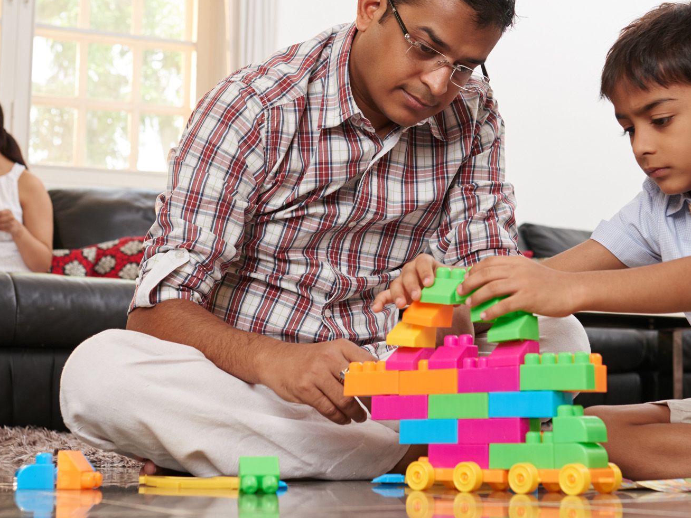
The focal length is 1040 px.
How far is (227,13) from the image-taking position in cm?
448

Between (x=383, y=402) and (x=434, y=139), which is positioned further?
(x=434, y=139)

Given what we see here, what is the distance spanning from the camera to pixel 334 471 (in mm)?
1426

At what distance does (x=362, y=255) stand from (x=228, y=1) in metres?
3.10

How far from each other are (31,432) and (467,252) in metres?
1.20

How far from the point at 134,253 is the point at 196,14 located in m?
1.94

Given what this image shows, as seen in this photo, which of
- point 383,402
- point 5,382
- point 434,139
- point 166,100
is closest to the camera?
point 383,402

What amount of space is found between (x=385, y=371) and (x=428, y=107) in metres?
0.42

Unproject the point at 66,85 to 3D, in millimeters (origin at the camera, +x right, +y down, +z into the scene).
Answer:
(-1187, -738, 4508)

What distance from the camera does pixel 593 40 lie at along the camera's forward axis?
5.15 metres

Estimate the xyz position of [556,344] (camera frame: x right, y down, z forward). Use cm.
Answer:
(31, 13, 151)

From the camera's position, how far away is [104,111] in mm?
4556

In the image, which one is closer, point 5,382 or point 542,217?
point 5,382

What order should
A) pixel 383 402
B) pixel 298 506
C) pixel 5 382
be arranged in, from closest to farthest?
pixel 298 506
pixel 383 402
pixel 5 382

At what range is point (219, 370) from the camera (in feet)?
4.59

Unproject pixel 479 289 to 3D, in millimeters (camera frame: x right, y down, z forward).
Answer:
(161, 36, 1233)

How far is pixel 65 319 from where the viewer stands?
260cm

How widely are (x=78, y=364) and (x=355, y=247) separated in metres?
0.46

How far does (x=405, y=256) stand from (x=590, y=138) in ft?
11.9

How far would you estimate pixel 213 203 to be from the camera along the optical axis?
148 centimetres

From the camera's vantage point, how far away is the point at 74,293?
2621mm

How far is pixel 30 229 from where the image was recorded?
125 inches

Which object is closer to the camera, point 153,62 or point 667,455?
point 667,455
